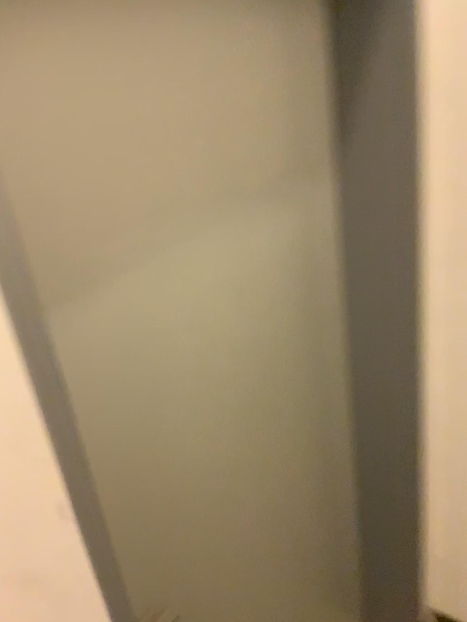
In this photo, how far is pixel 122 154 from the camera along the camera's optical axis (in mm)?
904

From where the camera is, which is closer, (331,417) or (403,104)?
(403,104)

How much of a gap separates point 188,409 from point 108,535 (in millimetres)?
263

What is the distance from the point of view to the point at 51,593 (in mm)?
667

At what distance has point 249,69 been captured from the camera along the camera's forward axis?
108 cm

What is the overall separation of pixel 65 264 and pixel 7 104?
9.4 inches

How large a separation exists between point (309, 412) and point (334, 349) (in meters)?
0.24

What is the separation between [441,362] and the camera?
59.9 inches

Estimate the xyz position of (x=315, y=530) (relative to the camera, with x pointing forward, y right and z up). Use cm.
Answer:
(154, 21, -58)

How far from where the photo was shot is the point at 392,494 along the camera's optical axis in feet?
5.52

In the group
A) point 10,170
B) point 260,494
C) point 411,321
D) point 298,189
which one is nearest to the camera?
point 10,170

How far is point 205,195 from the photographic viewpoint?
1.04m

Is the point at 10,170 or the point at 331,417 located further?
the point at 331,417

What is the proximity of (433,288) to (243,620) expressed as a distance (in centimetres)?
93

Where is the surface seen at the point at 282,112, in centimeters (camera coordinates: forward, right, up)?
(112, 9, 37)

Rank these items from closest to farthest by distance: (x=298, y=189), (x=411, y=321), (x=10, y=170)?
1. (x=10, y=170)
2. (x=298, y=189)
3. (x=411, y=321)

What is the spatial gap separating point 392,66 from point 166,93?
57cm

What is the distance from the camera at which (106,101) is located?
0.86 m

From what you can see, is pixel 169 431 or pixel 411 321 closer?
pixel 169 431

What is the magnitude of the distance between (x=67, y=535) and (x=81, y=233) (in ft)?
1.43

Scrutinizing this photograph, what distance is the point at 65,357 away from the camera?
933 mm

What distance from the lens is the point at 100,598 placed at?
718mm

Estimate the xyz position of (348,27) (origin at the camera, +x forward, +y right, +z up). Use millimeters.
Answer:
(1214, 234, 578)
